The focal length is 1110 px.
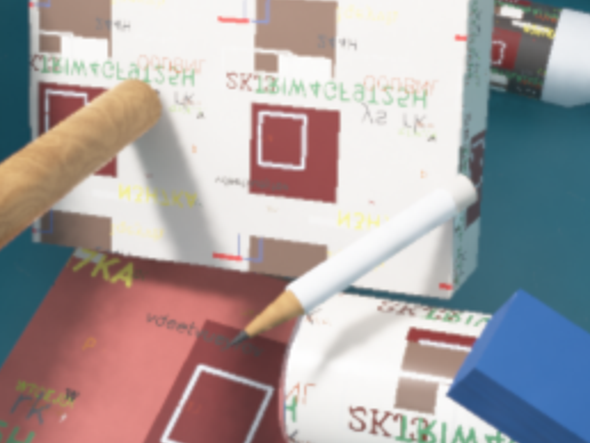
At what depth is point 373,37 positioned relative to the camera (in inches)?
18.83

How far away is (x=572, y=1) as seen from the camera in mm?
709

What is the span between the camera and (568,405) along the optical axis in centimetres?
39.8

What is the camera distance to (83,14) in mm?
529

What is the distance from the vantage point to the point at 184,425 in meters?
0.54

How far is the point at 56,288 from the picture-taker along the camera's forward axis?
587mm

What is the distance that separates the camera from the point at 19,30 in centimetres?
61.2

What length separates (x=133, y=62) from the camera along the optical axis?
0.53m

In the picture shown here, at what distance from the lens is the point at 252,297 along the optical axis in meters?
0.58
